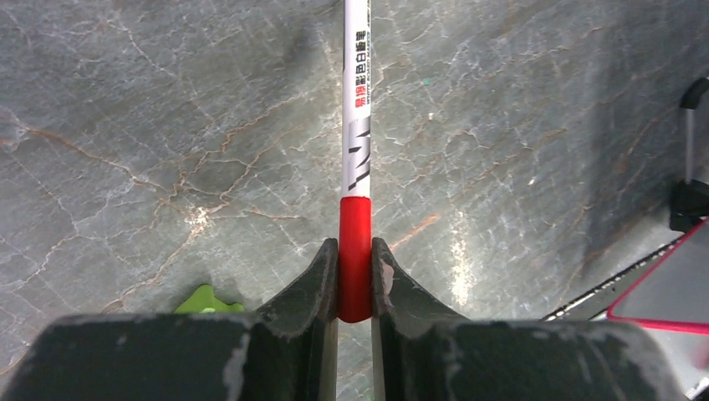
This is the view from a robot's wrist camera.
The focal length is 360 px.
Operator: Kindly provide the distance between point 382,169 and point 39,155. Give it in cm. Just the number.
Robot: 14.3
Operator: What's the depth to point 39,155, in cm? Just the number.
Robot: 12.8
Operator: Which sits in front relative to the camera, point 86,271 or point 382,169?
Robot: point 86,271
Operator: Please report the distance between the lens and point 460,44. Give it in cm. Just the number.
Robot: 18.4
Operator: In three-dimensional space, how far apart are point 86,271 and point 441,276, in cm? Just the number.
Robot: 20.2
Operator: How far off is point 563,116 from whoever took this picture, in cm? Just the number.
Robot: 23.9
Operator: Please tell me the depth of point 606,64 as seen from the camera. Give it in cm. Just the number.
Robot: 23.8
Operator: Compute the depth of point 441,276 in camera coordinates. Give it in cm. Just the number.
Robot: 25.3
